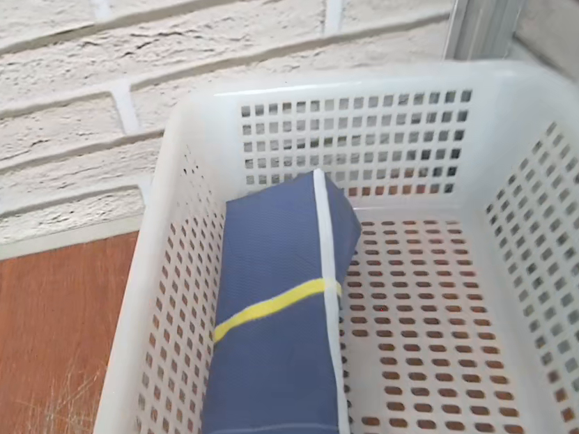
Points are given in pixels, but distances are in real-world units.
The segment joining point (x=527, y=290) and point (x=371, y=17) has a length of twenty-two centimetres.
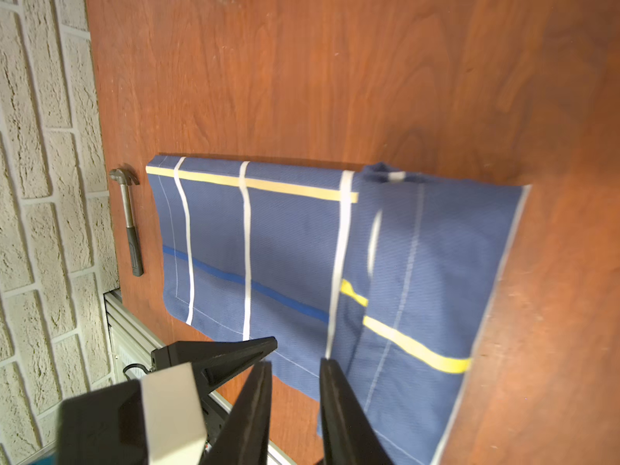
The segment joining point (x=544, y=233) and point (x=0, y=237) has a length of sixty-nine centimetres.
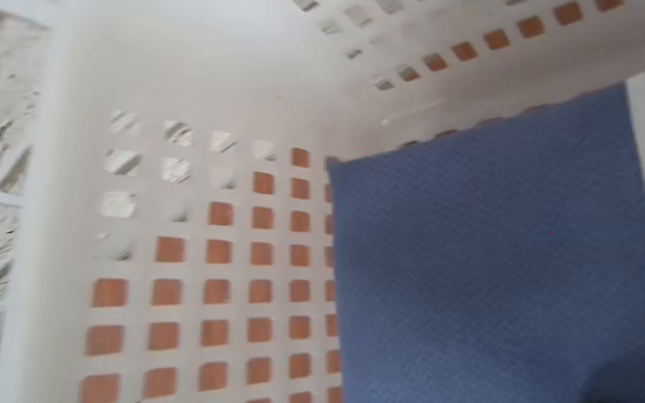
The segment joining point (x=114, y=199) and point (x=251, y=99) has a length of five centimetres.
